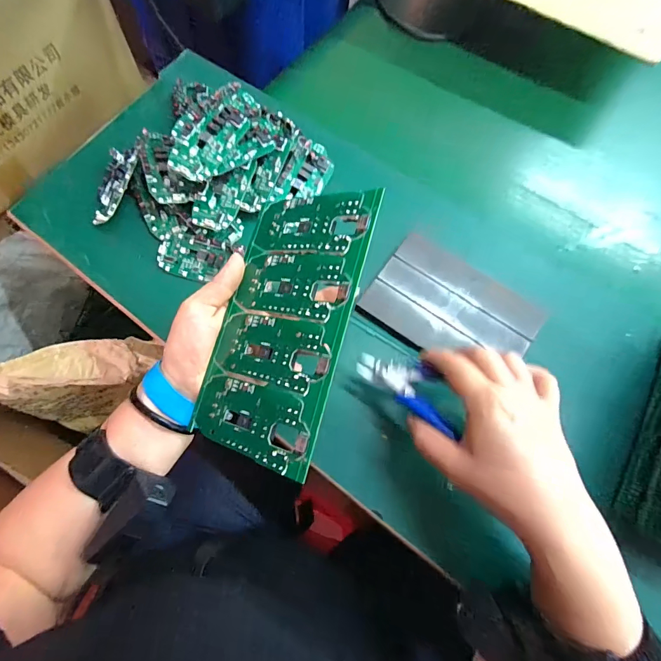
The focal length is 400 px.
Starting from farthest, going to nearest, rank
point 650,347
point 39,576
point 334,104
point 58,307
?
point 58,307, point 334,104, point 650,347, point 39,576

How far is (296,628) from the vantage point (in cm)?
31.4

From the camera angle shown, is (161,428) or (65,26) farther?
(65,26)

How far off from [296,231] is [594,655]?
31.6 centimetres

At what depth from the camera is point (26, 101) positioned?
47.8 centimetres

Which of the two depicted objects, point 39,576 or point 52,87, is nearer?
point 39,576

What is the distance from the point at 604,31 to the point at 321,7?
497 millimetres

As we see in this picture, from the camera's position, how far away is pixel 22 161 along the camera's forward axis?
51.7cm

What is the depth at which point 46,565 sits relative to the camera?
0.268m

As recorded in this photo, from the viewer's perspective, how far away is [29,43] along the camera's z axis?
1.453 ft

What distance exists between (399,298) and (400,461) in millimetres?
149

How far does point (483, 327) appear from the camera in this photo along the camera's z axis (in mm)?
381

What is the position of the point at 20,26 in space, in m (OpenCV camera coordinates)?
(-0.367, -0.359, 0.425)

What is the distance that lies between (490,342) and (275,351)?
8.43 inches

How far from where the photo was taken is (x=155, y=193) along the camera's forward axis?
38.0 centimetres

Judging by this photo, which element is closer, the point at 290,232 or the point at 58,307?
the point at 290,232

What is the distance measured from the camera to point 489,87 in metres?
0.552

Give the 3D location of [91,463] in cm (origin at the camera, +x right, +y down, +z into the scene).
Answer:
(-17.9, 9.9, 27.8)

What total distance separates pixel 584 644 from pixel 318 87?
26.82 inches

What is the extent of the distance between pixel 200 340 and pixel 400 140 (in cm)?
50.3

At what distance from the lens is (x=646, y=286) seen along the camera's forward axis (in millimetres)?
425

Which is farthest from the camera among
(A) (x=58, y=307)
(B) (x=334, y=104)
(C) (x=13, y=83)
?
(A) (x=58, y=307)

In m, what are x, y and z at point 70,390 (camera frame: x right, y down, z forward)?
(-0.419, 0.096, 0.595)
